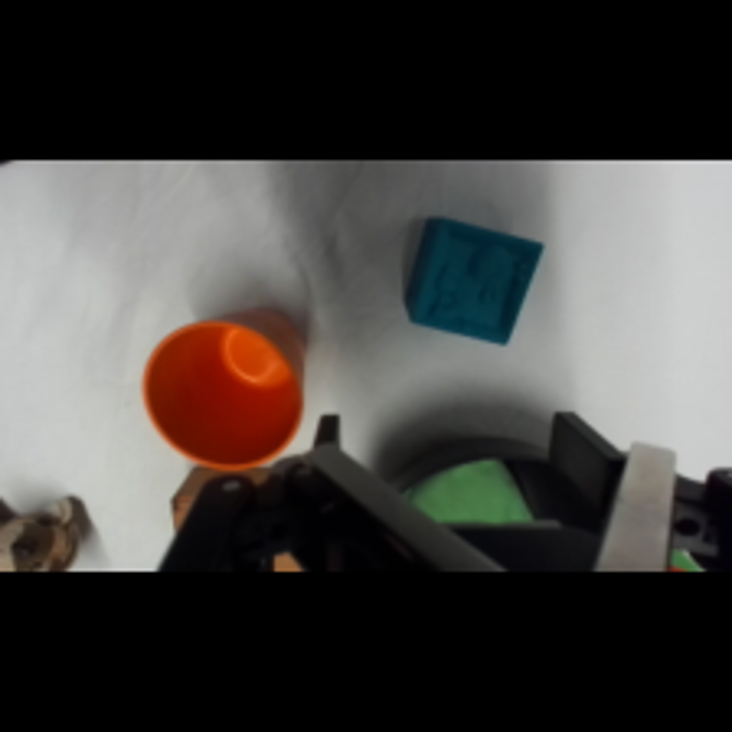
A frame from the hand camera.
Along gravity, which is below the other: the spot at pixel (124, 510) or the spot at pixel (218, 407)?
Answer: the spot at pixel (124, 510)
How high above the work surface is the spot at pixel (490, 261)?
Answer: ~5.2 cm
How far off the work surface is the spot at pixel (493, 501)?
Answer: ~3.3 cm
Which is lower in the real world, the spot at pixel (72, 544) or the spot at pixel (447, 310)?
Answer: the spot at pixel (72, 544)
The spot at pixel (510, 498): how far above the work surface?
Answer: ~3.5 cm
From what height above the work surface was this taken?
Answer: ~25.8 cm
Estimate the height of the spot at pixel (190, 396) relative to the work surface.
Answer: ~4.9 cm
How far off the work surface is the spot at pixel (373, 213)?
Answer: ~0.0 cm
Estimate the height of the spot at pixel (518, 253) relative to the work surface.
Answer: ~4.9 cm
